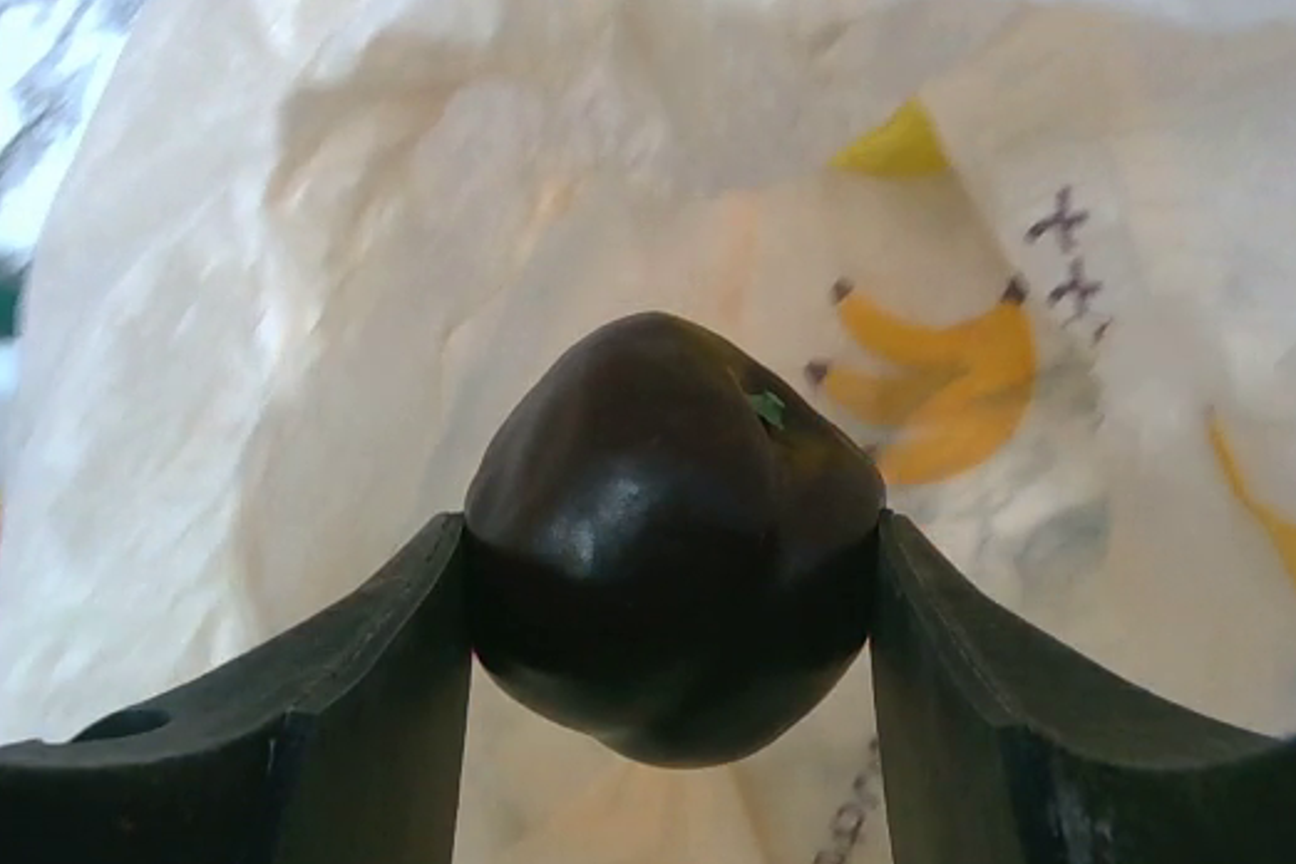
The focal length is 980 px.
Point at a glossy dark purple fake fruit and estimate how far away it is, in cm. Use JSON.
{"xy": [671, 517], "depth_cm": 11.9}
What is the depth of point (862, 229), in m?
0.260
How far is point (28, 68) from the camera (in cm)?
40.3
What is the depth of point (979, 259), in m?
0.248
